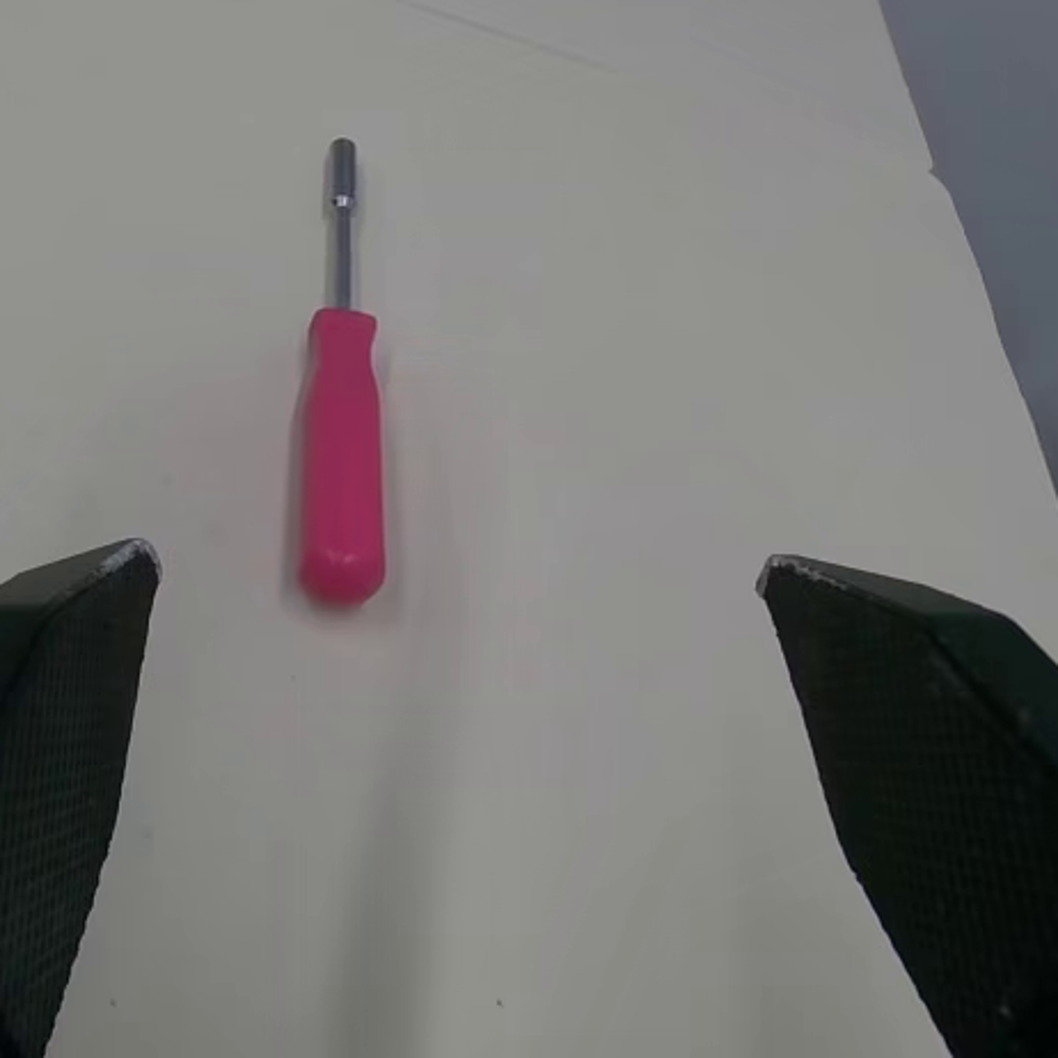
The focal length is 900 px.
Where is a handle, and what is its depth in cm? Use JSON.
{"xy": [342, 559], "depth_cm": 19.9}
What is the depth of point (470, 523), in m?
0.233
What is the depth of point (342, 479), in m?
0.211
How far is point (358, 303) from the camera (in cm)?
26.5
